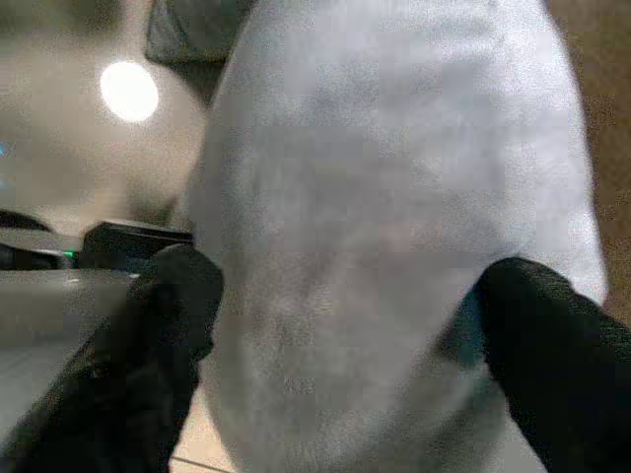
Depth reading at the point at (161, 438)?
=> From the viewpoint of this photo, the point at (161, 438) is 6.2 centimeters away.
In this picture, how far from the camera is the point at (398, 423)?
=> From where the picture was taken, the point at (398, 423) is about 8.7 centimeters away.
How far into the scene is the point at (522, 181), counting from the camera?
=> In this image, the depth of the point at (522, 181) is roughly 9.2 centimeters.
